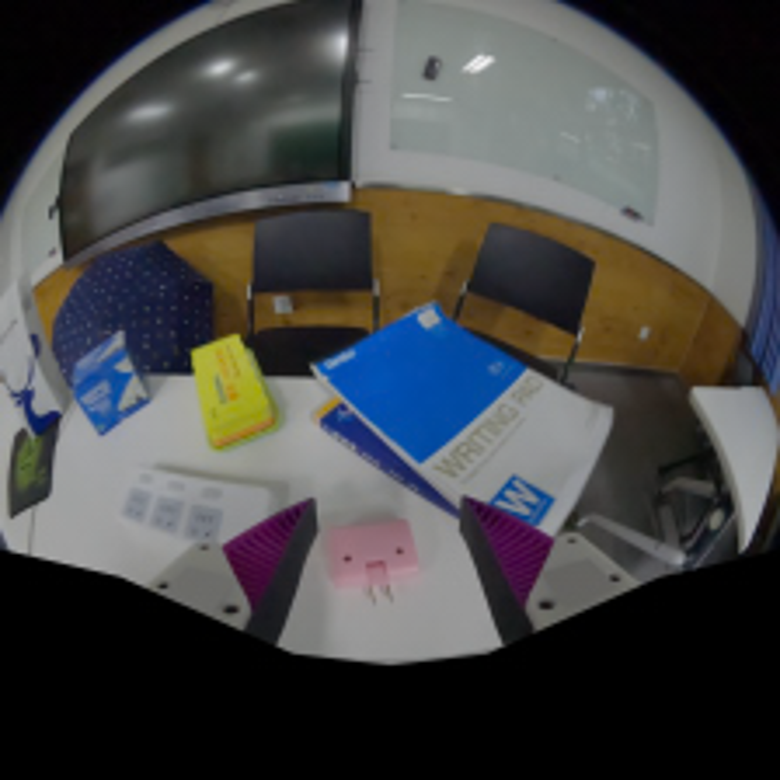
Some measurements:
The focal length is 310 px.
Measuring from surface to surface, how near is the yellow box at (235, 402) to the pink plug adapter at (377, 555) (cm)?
13.2 centimetres.

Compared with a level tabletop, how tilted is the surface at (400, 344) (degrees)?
9 degrees.

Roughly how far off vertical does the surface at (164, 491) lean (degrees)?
88 degrees.

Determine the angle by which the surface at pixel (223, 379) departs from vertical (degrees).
87 degrees.

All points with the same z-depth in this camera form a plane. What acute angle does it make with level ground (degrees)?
48 degrees.

